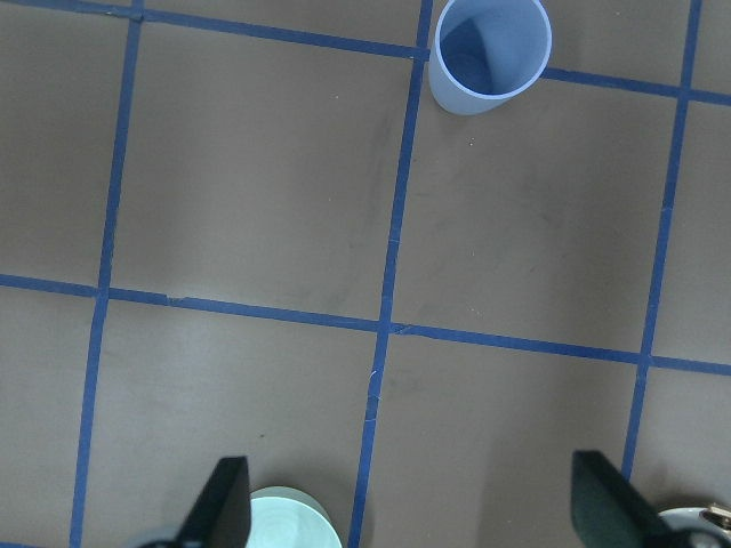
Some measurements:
In this image, the depth of the surface at <173, 330> is roughly 460 mm.
The surface at <31, 133> is at a depth of 446 mm.
The surface at <626, 380> lies at roughly 477 mm from the camera.
Measured in 3D, the distance from the surface at <173, 330> to the surface at <512, 532> is 355 mm.
Measured from the camera, the surface at <512, 532> is 481 mm away.
Looking through the camera, the surface at <342, 523> is about 474 mm away.
